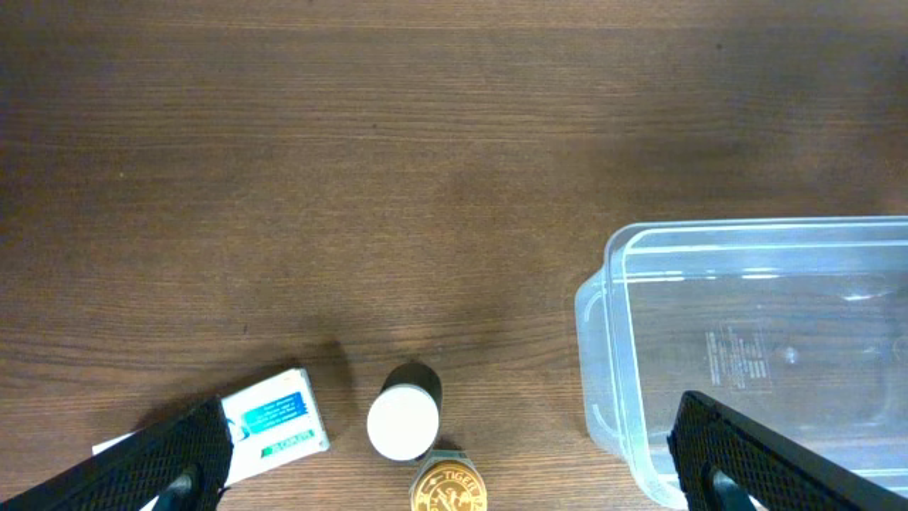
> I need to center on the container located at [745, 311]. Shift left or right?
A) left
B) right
B) right
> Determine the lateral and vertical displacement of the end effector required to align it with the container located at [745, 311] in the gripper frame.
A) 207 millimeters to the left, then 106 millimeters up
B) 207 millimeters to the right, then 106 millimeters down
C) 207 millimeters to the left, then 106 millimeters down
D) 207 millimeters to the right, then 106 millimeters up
B) 207 millimeters to the right, then 106 millimeters down
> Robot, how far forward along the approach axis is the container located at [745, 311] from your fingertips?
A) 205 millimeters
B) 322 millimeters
A) 205 millimeters
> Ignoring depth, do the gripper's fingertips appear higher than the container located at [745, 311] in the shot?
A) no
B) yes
A) no
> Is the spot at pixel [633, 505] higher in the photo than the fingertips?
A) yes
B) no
B) no
